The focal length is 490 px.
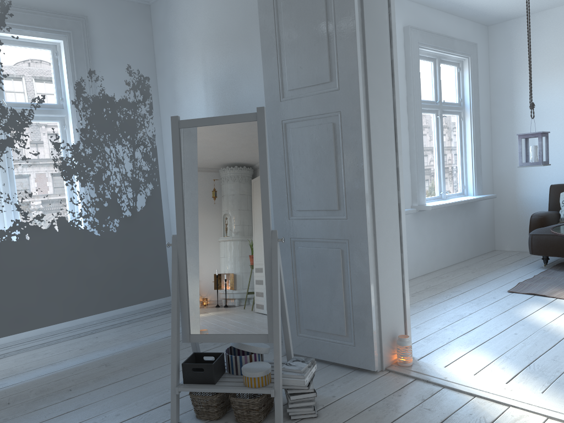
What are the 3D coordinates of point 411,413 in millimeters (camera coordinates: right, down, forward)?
(607, 909, 2296)

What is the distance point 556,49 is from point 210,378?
5406 mm

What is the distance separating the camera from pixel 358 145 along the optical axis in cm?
265

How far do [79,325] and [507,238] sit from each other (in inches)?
199

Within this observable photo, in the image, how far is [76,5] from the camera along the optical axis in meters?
3.86

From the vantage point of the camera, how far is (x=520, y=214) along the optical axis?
6031 millimetres

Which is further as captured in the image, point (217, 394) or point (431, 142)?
point (431, 142)

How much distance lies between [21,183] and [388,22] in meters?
2.89

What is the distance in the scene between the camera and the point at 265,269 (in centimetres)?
235

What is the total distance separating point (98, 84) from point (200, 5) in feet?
3.48

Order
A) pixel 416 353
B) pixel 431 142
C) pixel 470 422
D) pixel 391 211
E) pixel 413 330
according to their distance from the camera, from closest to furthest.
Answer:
pixel 470 422, pixel 391 211, pixel 416 353, pixel 413 330, pixel 431 142

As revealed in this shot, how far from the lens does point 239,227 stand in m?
2.39

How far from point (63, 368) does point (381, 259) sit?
86.2 inches

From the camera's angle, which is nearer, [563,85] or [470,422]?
[470,422]

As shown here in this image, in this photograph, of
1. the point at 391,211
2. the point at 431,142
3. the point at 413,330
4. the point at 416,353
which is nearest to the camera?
the point at 391,211

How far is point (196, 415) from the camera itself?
2402mm

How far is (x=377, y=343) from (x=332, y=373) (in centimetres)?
31

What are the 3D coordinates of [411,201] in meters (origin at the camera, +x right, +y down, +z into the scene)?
(1.33, -0.20, 5.01)

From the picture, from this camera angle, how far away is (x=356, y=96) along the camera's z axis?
2.63 m

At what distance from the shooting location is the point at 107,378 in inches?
118

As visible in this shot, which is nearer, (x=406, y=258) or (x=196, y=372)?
(x=196, y=372)

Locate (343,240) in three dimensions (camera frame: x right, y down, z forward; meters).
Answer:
(0.35, 0.12, 2.78)

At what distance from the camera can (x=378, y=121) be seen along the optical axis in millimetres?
2732
